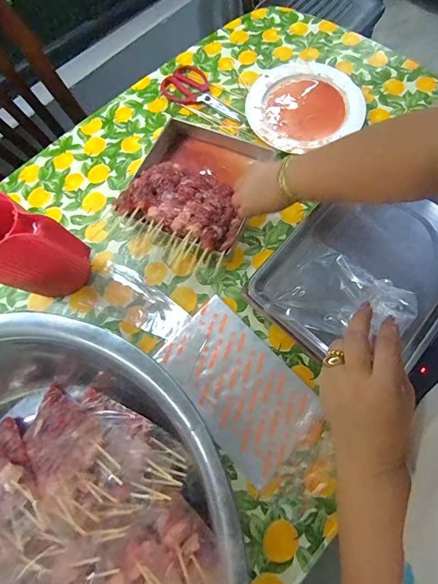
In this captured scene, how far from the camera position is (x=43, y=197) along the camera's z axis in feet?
2.390

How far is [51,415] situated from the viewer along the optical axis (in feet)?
1.924

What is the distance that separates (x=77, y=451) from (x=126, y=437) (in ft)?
0.214

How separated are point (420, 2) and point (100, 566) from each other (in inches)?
97.03

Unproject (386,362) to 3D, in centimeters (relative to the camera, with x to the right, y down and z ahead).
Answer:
(15.7, 6.4, 32.0)

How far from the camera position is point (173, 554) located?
0.448 metres

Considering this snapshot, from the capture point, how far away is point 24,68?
0.898 meters

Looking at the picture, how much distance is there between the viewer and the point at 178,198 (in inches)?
23.52

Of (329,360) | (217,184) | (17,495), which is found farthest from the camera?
(217,184)

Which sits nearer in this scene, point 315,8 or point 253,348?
point 253,348

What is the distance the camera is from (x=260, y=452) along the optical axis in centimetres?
55.4

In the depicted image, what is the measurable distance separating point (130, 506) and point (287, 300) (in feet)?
1.079

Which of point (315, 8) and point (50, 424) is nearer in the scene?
point (50, 424)

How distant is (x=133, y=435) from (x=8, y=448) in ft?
0.609

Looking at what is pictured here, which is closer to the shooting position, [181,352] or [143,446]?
[143,446]

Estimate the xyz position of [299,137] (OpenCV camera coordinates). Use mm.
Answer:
(168, -322, 656)

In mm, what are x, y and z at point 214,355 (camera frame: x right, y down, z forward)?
(-4, 98, 594)

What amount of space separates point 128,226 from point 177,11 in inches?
41.66

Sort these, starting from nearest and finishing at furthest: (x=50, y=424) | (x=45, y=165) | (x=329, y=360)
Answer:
(x=329, y=360)
(x=50, y=424)
(x=45, y=165)

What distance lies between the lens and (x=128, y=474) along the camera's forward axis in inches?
20.76

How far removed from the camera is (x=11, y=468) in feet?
1.797

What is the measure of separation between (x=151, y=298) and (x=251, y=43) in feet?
2.133

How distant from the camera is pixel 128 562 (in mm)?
470
